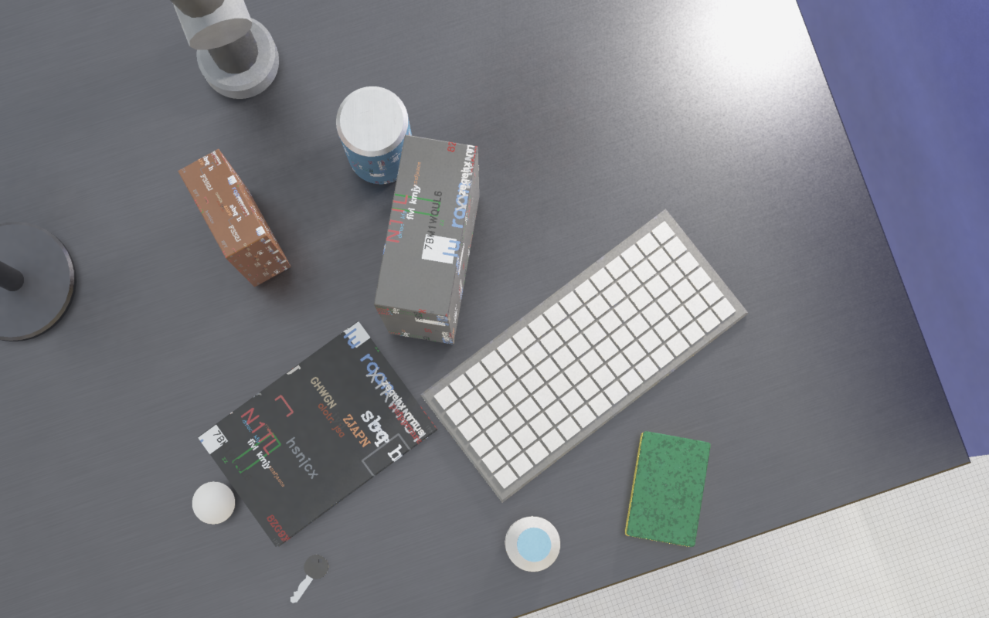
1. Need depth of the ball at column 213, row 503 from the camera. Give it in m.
1.41 metres
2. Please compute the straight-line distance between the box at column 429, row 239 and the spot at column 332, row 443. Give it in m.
0.26 metres
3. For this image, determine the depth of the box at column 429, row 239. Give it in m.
1.28 metres
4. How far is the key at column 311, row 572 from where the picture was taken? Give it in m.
1.43 metres
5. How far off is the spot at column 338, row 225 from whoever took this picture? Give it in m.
1.48 metres
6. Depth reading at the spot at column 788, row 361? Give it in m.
1.47 metres
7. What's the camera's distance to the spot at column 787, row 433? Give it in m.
1.46 metres
